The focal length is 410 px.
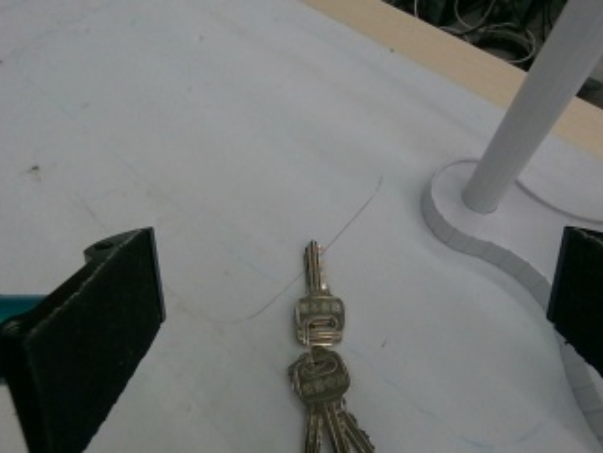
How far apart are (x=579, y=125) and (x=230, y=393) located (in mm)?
313

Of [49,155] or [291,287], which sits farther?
[49,155]

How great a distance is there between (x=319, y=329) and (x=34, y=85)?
0.261m

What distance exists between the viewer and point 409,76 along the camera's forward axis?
0.991 feet

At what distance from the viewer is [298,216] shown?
236 millimetres

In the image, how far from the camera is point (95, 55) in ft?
1.006

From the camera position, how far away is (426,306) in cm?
20.9

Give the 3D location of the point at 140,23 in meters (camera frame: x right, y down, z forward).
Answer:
(-0.128, -0.162, 0.328)

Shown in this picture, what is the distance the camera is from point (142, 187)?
0.244 metres

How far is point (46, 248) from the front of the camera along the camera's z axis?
222 millimetres

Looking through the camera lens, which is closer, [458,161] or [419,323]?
[419,323]

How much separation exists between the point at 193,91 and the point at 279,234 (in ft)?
0.431

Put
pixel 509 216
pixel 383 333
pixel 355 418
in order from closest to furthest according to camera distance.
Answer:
pixel 355 418, pixel 383 333, pixel 509 216

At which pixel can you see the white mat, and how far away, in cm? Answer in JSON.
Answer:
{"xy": [146, 123], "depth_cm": 27.1}

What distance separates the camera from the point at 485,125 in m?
0.277

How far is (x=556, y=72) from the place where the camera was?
0.152 meters

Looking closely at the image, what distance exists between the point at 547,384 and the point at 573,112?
0.229 metres

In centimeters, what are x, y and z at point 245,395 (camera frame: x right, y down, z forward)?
(-2.5, 7.6, 18.6)
